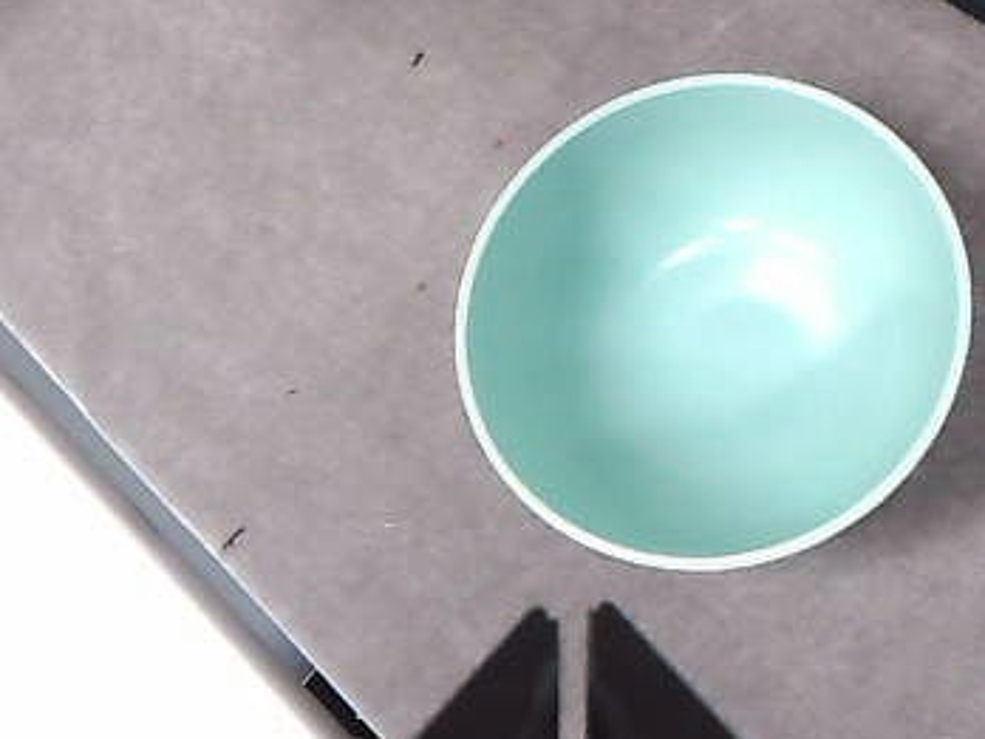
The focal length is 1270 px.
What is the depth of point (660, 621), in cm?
33.2
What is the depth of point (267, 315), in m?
0.391
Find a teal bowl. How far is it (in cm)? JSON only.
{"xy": [717, 298], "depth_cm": 34.5}
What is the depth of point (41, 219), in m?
0.427
